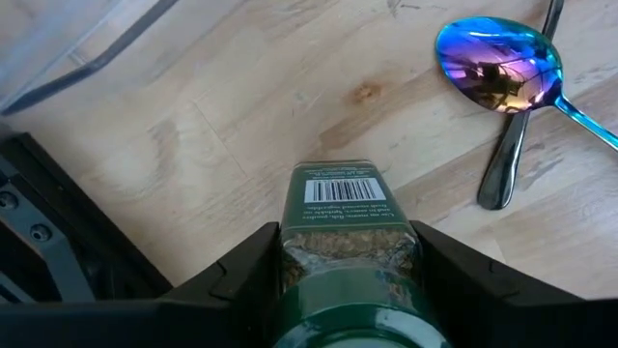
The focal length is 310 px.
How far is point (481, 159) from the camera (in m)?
0.162
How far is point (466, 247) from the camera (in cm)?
8.2
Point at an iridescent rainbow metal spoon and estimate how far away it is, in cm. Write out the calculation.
Pixel: (498, 58)
Edges: (522, 110), (545, 38)
Size in pixels = sqrt((545 - 522)^2 + (110 - 38)^2) = 76 px
Real size: about 3.0 cm
Depth = focal length * real size / size in pixels = 310 * 3.0 / 76 = 12.2 cm
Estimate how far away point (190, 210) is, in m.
0.179
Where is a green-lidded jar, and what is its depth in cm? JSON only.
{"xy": [352, 303], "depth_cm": 6.3}
